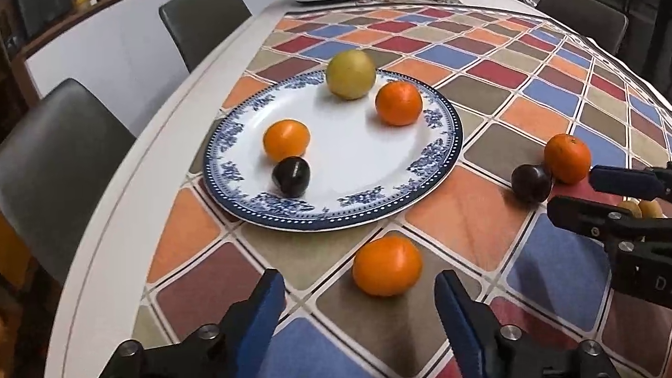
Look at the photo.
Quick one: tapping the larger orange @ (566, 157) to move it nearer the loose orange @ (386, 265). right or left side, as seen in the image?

right

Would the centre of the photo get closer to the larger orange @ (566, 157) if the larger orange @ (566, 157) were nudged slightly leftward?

yes

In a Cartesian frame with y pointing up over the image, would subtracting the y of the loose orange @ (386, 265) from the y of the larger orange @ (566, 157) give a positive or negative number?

positive

